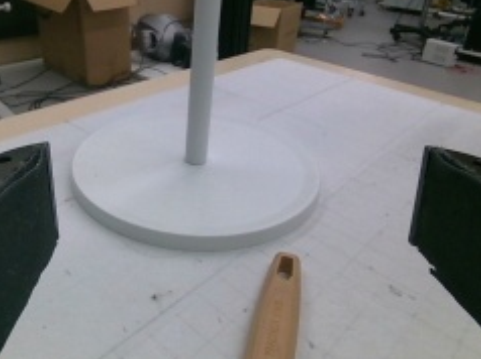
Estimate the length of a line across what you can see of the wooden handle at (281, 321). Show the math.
Real size ~ 2.4 cm
Edges: (253, 318), (299, 324)
Apparent size = sqrt((299 - 253)**2 + (324 - 318)**2) = 46 px
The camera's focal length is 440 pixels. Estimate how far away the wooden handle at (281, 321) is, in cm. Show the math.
Depth = focal length * real size / apparent size = 440 * 2.4 / 46 = 23.0 cm
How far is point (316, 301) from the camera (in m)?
0.26
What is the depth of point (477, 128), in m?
0.51
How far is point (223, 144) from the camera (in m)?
0.41
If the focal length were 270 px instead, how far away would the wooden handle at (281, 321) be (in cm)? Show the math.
Depth = focal length * real size / apparent size = 270 * 2.4 / 46 = 14.1 cm
